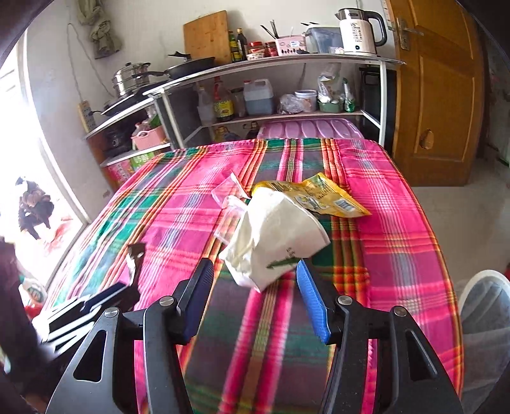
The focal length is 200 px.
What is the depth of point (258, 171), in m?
0.327
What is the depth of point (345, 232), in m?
0.198
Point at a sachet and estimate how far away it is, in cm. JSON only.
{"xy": [135, 258], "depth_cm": 17.7}
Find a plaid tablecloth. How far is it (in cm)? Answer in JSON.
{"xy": [398, 223], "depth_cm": 18.7}
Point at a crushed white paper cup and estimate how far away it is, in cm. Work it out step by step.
Position in the image: (274, 242)
Opposite edges: (225, 263), (303, 208)
Span in the image = sqrt((303 - 225)^2 + (263 - 208)^2) = 95 px
True span ≈ 8.2 cm
Distance from the camera = focal length * true span / span in the image = 200 * 8.2 / 95 = 17.3 cm
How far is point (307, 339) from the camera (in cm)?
12.8
